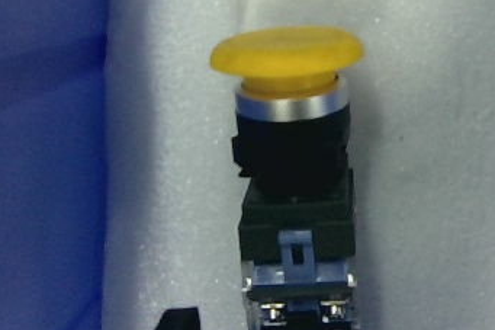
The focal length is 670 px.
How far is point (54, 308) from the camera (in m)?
0.183
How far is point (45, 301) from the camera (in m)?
0.178
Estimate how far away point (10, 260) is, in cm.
15.9
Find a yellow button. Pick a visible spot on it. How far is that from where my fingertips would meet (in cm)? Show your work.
Where the fingertips would meet: pixel (401, 322), depth ≈ 16.0 cm
Yellow button: pixel (282, 63), depth ≈ 15.7 cm
Forward = object depth - fingertip depth = 15.7 - 16.0 = -0.3 cm
Right of the fingertips ≈ -2.8 cm
Down from the fingertips ≈ -6.2 cm
Total distance = √(forward² + right² + down²) = √((-0.3)² + (-2.8)² + (-6.2)²) = 6.8 cm
